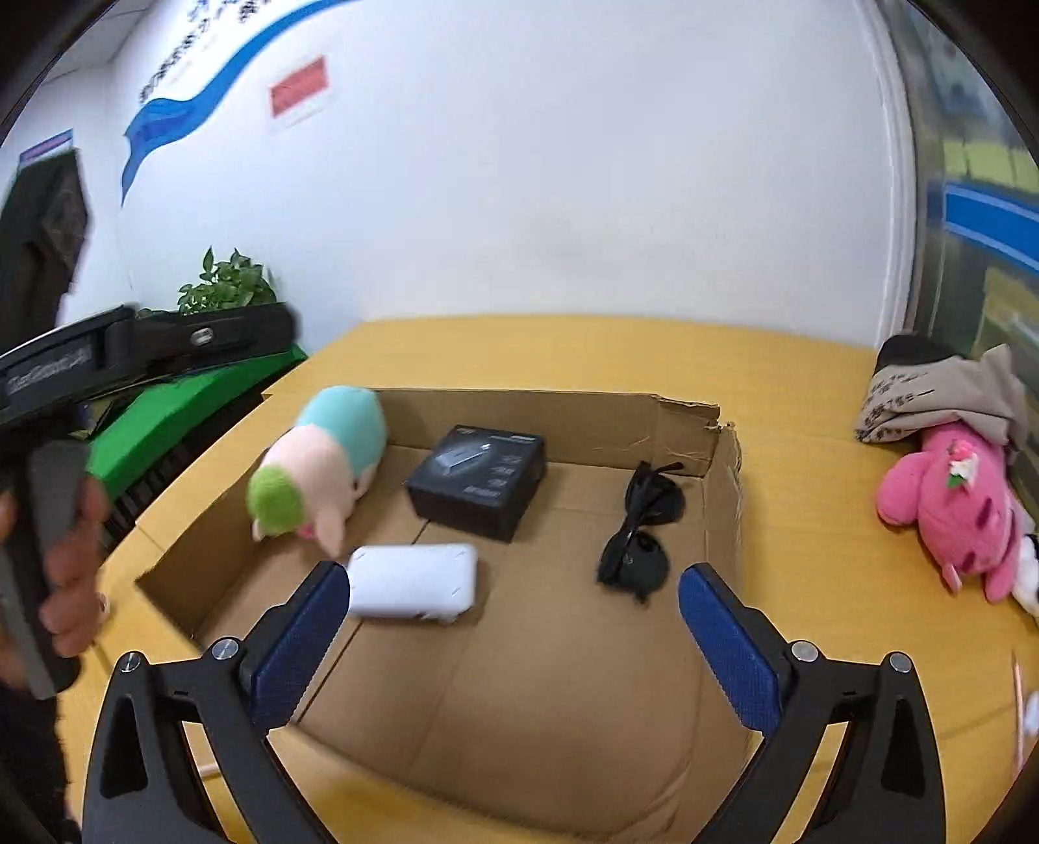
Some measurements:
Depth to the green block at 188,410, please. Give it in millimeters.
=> 830
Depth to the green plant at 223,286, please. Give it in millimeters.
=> 937
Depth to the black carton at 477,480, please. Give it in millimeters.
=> 389
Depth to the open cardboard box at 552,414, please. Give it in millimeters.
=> 446
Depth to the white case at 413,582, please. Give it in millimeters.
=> 319
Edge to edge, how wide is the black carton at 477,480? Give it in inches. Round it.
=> 5
